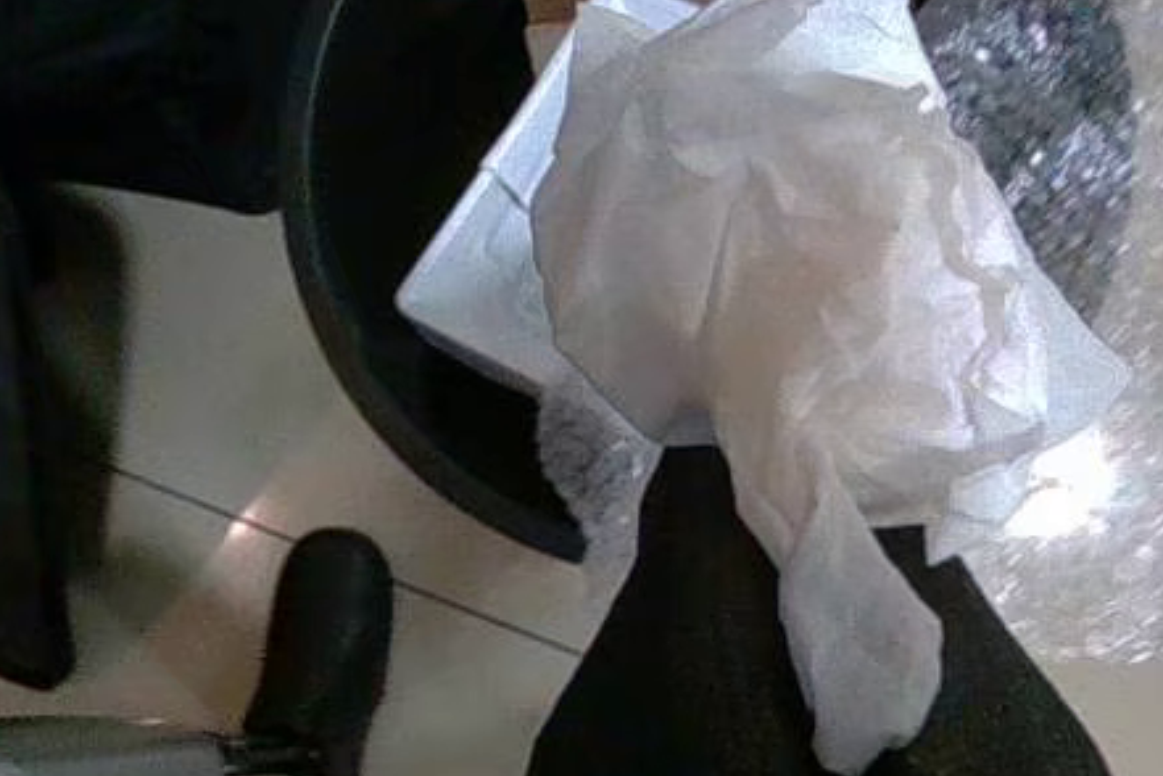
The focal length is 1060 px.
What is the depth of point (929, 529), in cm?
7.6
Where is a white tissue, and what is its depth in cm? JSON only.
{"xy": [795, 278], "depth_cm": 7.9}
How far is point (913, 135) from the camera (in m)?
0.086
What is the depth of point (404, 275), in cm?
34.6
